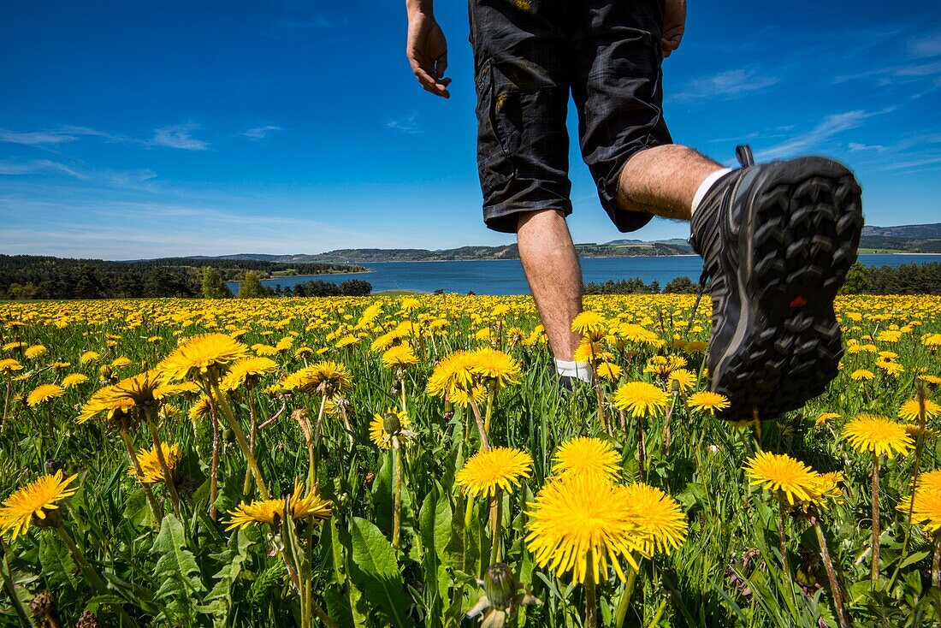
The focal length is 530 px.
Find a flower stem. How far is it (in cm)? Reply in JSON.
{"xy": [875, 518], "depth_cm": 44.7}
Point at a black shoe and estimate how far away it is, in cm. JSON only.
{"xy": [777, 278], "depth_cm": 55.9}
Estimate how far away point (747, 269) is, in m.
0.572
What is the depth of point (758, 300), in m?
0.567
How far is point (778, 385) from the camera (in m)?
0.580
